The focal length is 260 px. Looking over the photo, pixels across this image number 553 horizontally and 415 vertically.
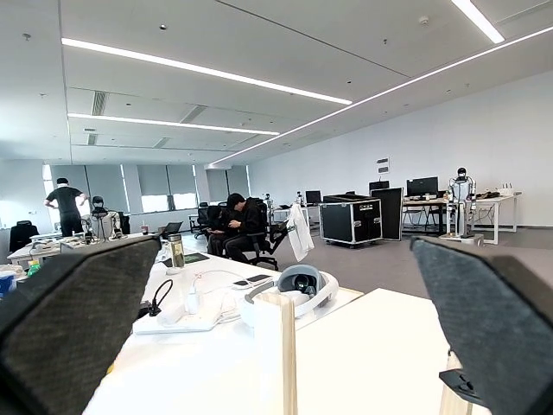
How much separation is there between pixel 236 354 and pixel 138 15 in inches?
123.05

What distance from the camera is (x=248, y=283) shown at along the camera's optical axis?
1.015 m

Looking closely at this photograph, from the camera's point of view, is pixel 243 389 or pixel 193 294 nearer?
pixel 243 389

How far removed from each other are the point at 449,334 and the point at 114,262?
8.7 cm

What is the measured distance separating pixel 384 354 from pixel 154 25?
10.875 ft

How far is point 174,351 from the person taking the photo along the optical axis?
60.3 cm

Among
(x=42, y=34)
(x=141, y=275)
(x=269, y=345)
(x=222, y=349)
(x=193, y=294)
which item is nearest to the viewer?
(x=141, y=275)

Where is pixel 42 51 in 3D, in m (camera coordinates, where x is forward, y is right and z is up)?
(2.701, -2.521, 1.844)

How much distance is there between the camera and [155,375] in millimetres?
520

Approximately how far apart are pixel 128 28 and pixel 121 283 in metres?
3.466

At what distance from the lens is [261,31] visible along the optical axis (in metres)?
2.708

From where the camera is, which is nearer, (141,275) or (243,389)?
(141,275)

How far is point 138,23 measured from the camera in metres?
2.496

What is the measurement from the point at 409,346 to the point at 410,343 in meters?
0.012

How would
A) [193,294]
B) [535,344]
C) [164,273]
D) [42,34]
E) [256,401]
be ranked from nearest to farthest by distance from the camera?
1. [535,344]
2. [256,401]
3. [193,294]
4. [164,273]
5. [42,34]

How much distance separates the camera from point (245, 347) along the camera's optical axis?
0.585m

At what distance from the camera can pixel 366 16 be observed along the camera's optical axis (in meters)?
2.595

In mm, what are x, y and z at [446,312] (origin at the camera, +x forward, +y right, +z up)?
(68, 43, -22)

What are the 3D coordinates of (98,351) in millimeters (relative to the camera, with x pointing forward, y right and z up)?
(61, -42, -29)

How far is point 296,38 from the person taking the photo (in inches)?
112.16

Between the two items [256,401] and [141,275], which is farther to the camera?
[256,401]

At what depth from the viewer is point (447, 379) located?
0.865ft

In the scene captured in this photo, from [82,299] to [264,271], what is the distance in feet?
3.656
